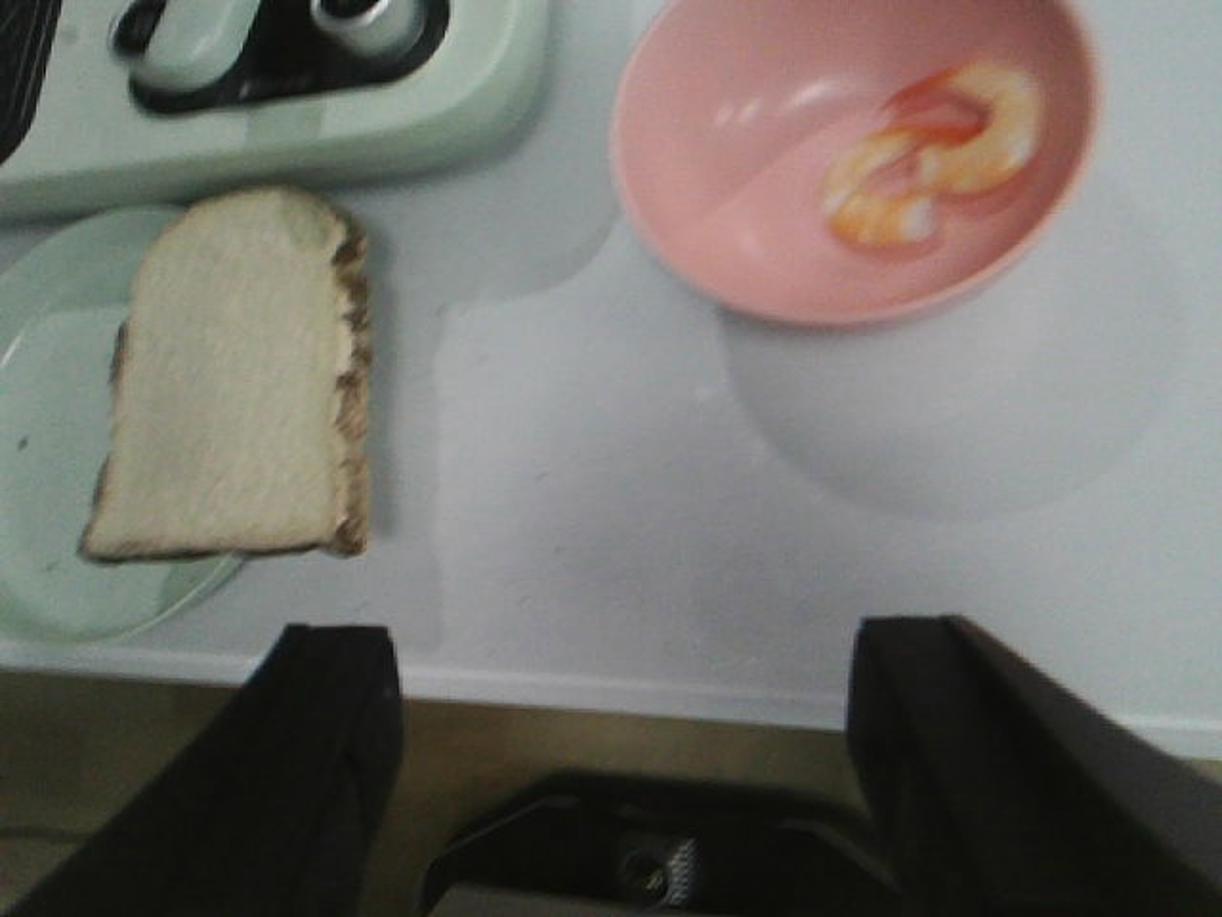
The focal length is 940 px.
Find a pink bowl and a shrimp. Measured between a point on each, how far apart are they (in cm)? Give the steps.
Pink bowl: pixel (745, 94), depth ≈ 31.1 cm
Shrimp: pixel (982, 163), depth ≈ 28.1 cm
Offset across the image ≈ 7.3 cm
Depth offset = 31.1 − 28.1 = 3.0 cm
Distance = √(offset across the image² + depth offset²) = √(7.3² + 3.0²) = 7.9 cm
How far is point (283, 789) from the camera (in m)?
0.081
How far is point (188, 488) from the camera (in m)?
0.325
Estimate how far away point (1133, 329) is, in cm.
27.9
